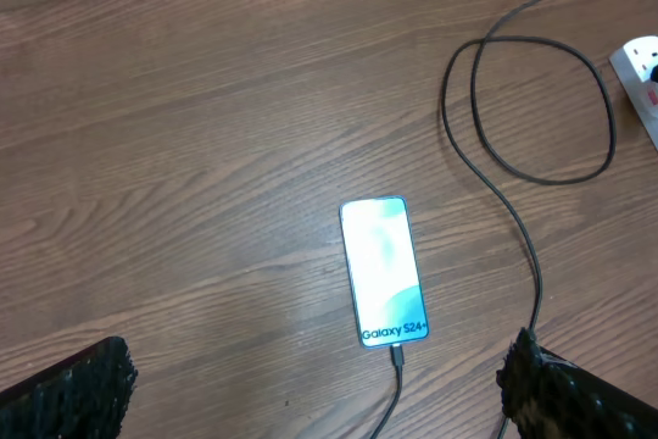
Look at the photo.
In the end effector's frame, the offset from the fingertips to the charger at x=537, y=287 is 0.245 m to the right, 0.197 m down and 0.303 m forward.
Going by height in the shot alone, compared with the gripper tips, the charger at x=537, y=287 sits higher.
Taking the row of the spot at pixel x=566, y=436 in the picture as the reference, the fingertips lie above it.
